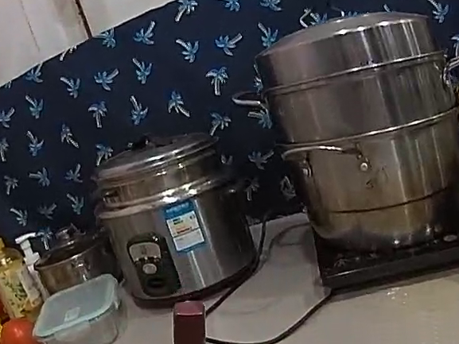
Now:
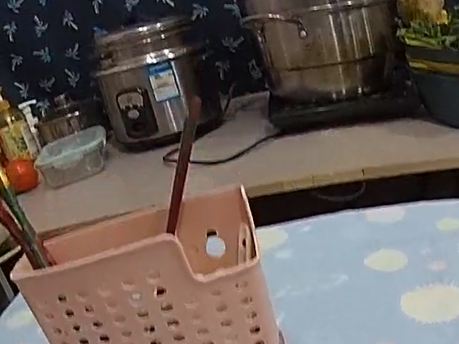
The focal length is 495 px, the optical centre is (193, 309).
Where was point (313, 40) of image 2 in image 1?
[375, 175]
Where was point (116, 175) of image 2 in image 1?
out of view
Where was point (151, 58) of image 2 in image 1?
[168, 196]
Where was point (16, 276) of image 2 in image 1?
out of view
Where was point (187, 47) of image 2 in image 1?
[211, 179]
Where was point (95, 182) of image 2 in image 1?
out of view
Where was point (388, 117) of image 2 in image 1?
out of view
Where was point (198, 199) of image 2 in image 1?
out of view
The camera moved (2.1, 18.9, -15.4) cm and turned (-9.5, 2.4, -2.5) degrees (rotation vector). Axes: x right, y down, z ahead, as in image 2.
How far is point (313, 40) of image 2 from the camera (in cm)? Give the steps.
Same point in image 1: (375, 175)
Lens distortion: too large to triangulate
Depth ≈ 72.5 cm
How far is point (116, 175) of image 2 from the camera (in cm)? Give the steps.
Same point in image 1: out of view, so can't triangulate
Depth ≈ 91.6 cm
